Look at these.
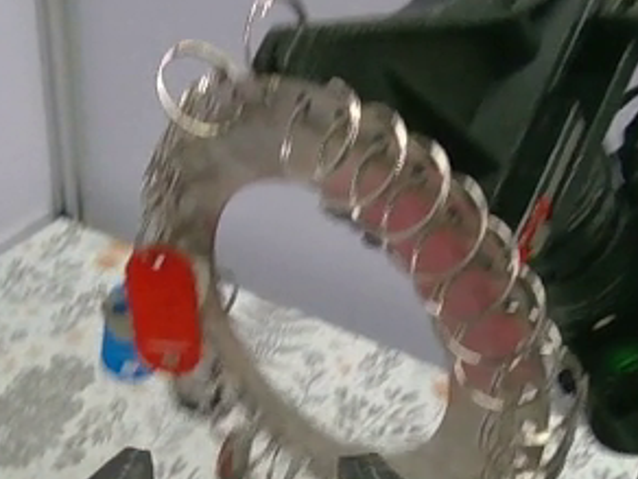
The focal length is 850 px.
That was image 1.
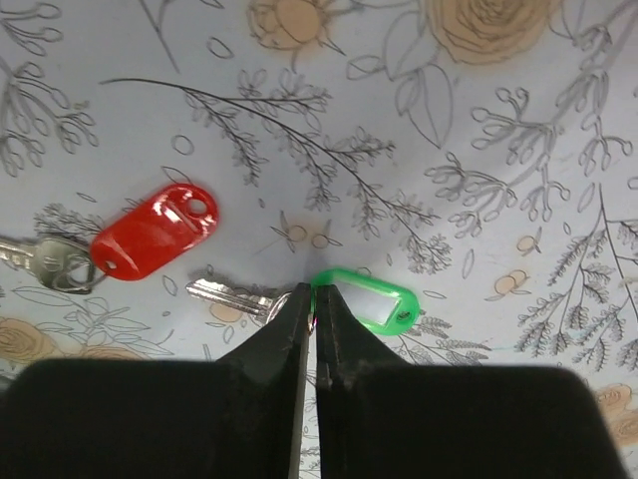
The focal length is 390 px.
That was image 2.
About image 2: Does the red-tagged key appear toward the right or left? Left
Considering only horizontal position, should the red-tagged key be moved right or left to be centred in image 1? Right
